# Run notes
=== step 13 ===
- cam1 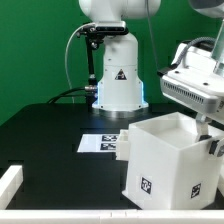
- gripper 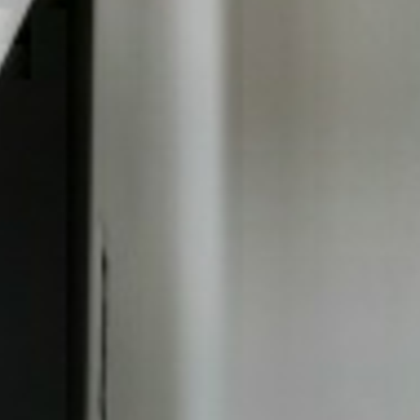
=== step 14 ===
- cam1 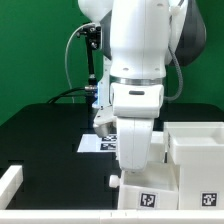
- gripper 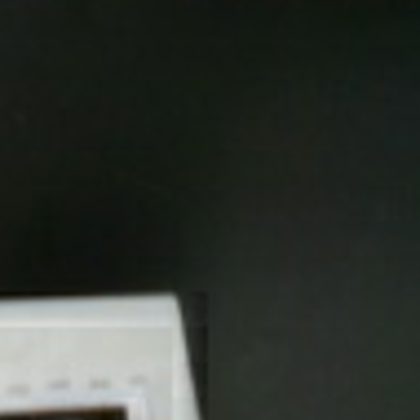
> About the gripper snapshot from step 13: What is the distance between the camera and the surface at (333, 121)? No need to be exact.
16 cm.
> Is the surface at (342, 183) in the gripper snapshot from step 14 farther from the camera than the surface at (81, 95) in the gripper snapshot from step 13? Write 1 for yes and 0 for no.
0
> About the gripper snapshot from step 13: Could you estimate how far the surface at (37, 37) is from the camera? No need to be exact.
17 cm.
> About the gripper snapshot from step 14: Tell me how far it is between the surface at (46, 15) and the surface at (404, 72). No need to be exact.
6 cm.
